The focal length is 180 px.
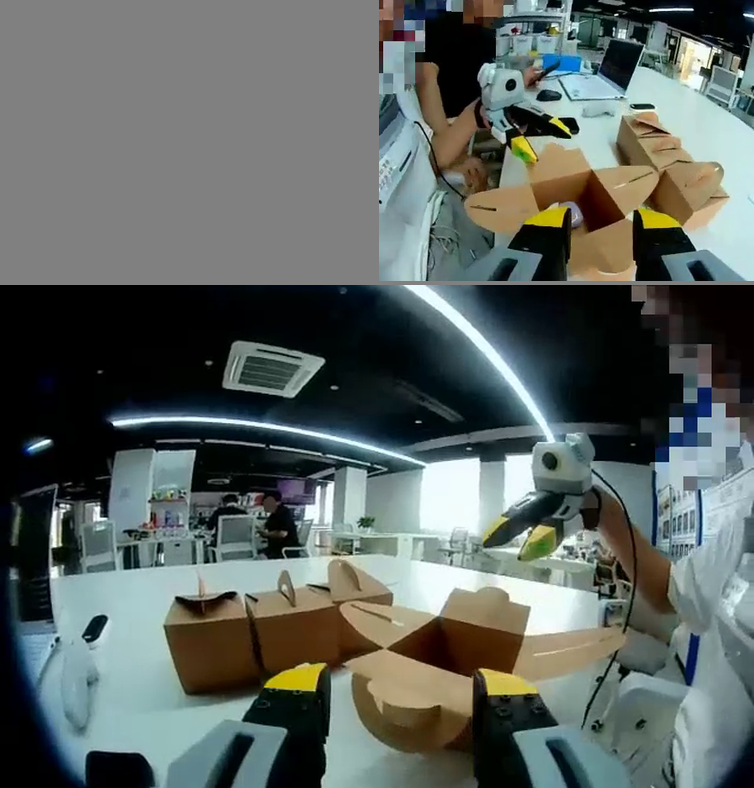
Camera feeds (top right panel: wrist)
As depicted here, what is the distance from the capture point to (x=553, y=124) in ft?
1.033

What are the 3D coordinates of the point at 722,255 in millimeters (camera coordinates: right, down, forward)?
(258, 221, 171)

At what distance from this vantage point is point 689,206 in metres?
0.197

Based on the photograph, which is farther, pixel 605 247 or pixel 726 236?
pixel 726 236

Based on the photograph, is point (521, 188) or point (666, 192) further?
point (666, 192)

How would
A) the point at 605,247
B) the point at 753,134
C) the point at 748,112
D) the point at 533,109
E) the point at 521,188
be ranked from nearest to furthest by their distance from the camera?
the point at 605,247 → the point at 521,188 → the point at 533,109 → the point at 753,134 → the point at 748,112

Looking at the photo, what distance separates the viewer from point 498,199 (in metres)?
0.195

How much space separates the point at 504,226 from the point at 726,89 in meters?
2.895

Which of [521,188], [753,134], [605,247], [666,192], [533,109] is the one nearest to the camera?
[605,247]

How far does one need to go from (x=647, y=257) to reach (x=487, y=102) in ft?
1.051

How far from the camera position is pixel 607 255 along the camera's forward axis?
0.152m

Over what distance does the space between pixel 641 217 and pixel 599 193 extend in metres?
0.154

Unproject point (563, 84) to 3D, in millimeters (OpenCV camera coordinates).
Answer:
(-20, -271, 836)

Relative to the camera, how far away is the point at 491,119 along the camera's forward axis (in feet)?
0.943

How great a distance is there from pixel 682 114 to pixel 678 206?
0.600m

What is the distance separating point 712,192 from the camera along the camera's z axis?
189 millimetres

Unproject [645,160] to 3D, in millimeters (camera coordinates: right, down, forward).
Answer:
(147, 40, 310)

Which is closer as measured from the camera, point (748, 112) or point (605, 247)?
point (605, 247)

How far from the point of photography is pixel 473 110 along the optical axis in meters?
0.354

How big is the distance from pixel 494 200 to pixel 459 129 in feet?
0.884

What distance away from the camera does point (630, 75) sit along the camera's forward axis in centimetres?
69.1

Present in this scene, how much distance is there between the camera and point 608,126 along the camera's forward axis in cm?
54.3

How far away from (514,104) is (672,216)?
1.152 feet
